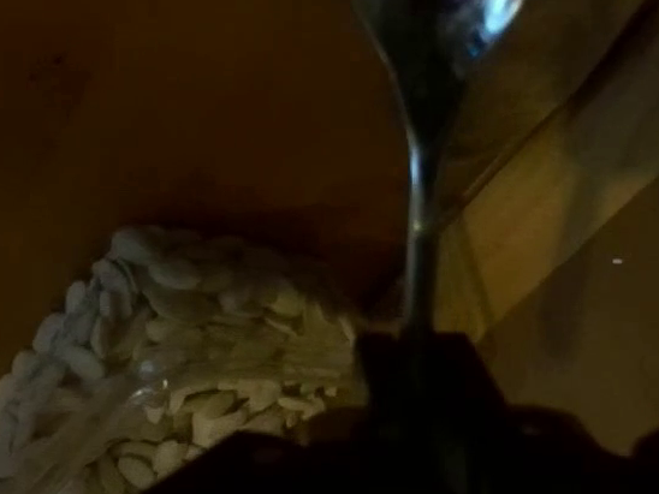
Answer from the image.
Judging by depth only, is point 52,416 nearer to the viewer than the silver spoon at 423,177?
Nope
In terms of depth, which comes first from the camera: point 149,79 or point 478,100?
Point 149,79
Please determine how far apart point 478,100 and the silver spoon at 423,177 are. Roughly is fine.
0.12 m
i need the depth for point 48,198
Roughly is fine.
0.24 m
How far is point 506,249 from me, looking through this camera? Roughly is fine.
0.30 m
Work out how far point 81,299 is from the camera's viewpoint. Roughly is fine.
0.27 m
